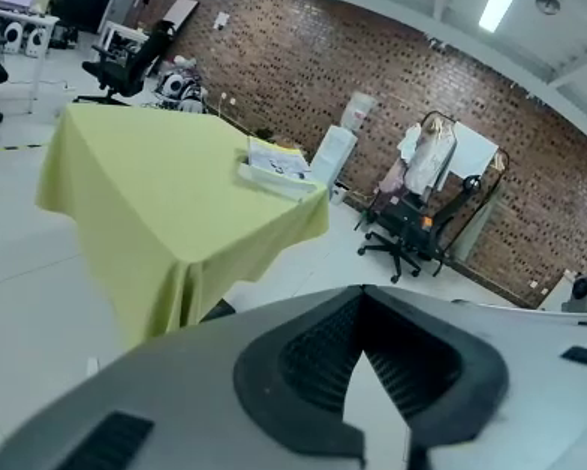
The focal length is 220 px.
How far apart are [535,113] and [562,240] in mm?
1801

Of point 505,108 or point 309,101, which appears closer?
point 505,108

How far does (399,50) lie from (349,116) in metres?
1.12

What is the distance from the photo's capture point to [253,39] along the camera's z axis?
9.153ft

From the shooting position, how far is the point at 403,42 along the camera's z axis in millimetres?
1893

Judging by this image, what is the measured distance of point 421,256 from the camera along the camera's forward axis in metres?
2.43

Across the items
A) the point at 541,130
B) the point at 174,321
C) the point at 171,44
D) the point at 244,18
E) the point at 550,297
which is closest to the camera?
the point at 174,321

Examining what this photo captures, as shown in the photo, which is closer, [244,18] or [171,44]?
[244,18]

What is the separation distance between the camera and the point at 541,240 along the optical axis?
188.2 centimetres

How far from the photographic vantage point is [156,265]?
357mm

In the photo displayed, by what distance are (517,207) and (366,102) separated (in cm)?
234.7

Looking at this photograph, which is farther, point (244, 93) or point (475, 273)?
point (244, 93)

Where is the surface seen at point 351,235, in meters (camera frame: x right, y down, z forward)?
(0.566, 0.019, 2.238)

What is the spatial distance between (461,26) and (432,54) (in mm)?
618

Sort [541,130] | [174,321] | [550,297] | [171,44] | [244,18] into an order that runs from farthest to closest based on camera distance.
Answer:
[171,44], [244,18], [550,297], [541,130], [174,321]

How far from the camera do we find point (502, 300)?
7.583ft

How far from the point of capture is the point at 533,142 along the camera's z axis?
5.116ft

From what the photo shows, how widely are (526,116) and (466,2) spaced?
1611 millimetres

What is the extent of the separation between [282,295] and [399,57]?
9.433 ft

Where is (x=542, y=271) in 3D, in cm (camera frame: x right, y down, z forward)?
(326.3, 77.0, 198.7)

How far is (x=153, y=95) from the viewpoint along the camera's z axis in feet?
9.63

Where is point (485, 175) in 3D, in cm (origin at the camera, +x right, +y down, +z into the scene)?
(201.3, -53.8, 177.7)

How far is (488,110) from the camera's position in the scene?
1.71m
